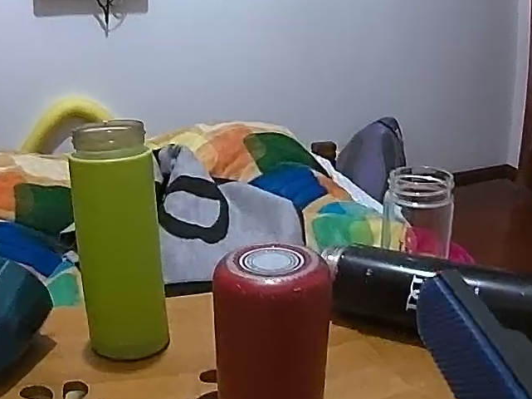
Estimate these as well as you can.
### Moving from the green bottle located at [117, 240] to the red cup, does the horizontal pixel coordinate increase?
Yes

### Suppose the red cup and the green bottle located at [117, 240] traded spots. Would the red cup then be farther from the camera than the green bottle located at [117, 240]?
Yes

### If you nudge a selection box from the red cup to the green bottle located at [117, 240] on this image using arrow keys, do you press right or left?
Left

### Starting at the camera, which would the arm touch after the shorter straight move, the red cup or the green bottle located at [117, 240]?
The red cup

